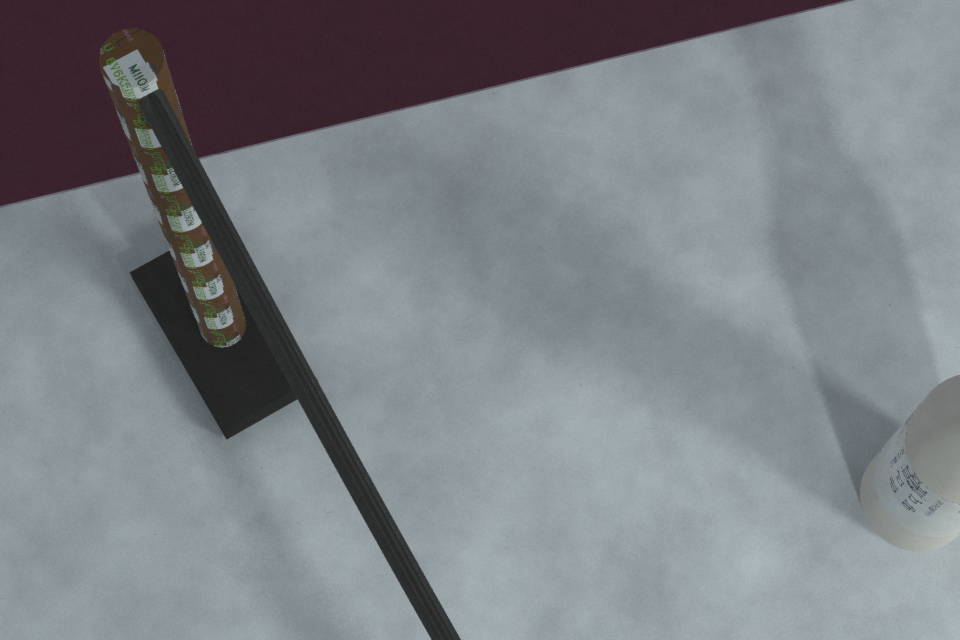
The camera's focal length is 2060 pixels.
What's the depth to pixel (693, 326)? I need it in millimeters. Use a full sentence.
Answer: From the look of it, pixel (693, 326) is 1135mm from the camera.
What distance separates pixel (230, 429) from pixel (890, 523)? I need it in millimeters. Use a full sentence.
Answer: The distance separating pixel (230, 429) and pixel (890, 523) is roughly 352mm.
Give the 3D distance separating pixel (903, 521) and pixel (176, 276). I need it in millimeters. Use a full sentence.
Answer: The distance separating pixel (903, 521) and pixel (176, 276) is roughly 409mm.
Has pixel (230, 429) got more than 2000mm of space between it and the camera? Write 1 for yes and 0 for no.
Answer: 0
